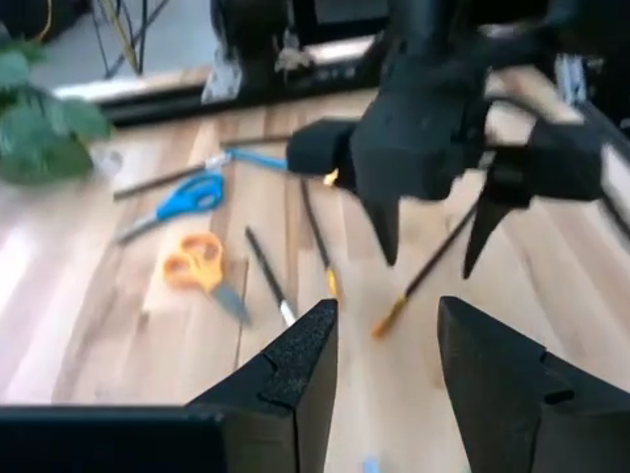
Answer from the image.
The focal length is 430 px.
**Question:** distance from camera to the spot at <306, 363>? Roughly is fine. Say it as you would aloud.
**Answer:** seven centimetres

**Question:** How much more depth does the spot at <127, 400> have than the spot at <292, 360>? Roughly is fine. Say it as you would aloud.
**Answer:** twenty-three centimetres

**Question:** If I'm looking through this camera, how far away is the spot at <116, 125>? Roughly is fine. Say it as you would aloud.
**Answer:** sixty centimetres

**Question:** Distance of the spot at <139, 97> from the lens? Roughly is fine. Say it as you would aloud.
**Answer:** sixty-three centimetres

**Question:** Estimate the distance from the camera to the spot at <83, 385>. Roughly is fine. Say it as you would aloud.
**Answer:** thirty-two centimetres

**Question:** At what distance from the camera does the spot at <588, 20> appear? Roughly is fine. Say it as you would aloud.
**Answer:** sixteen centimetres

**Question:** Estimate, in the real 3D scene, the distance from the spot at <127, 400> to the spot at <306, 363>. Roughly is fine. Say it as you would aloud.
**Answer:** twenty-eight centimetres

